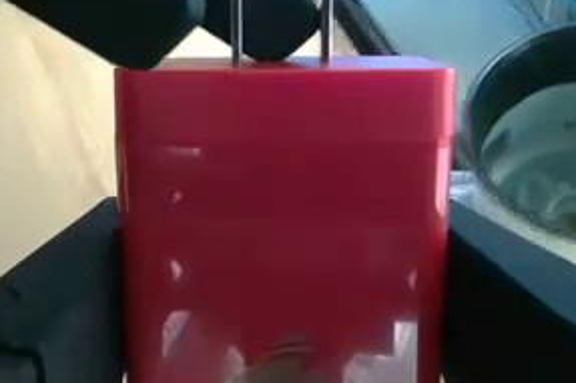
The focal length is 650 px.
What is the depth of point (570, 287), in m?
0.07
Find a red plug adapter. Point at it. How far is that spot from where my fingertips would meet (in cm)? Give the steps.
Where the fingertips would meet: pixel (284, 219), depth ≈ 10.9 cm
Red plug adapter: pixel (285, 155), depth ≈ 8.4 cm
Ahead = object depth − fingertip depth = 8.4 − 10.9 = -2.5 cm
Right of the fingertips ≈ -0.2 cm
Down from the fingertips ≈ -1.2 cm
Total distance = √(ahead² + right² + down²) = √((-2.5)² + (-0.2)² + (-1.2)²) = 2.8 cm
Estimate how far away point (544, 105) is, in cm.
31.6
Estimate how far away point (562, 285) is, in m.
0.07
